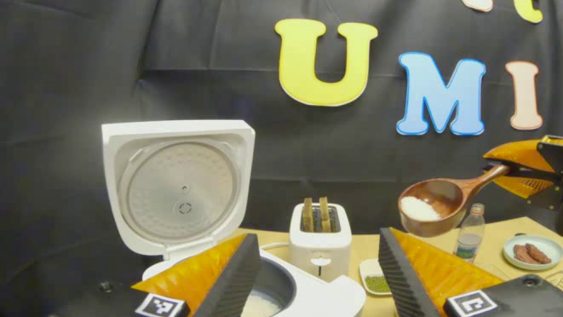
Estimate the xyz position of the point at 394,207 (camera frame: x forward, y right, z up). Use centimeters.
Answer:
(92.9, 40.8, -21.7)

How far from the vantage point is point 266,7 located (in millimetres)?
845

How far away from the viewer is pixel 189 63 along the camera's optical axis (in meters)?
0.91

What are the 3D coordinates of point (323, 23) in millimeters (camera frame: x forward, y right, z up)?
(833, 137, 532)

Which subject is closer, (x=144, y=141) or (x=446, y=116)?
(x=144, y=141)

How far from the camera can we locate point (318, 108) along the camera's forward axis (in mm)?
892

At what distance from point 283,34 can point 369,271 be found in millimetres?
896

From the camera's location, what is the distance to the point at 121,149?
304 millimetres

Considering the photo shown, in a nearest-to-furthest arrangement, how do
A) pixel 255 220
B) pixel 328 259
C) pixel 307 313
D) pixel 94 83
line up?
pixel 307 313 → pixel 328 259 → pixel 94 83 → pixel 255 220

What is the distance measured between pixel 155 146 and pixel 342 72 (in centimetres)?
71.8

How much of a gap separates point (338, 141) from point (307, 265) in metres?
0.50

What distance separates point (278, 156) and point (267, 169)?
6.5cm

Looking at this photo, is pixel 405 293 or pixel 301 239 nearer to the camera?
pixel 405 293

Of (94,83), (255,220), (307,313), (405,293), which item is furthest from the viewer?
(255,220)

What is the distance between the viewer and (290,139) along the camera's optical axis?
3.028 feet

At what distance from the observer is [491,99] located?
0.79m

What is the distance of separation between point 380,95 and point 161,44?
862 millimetres

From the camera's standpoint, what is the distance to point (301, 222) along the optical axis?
0.66 m

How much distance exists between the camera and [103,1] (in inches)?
24.20

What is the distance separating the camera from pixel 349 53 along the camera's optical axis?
834mm

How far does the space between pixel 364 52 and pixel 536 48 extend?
834mm

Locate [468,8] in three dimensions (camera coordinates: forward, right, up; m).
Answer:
(0.720, 0.723, 0.642)

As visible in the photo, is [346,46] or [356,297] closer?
[356,297]
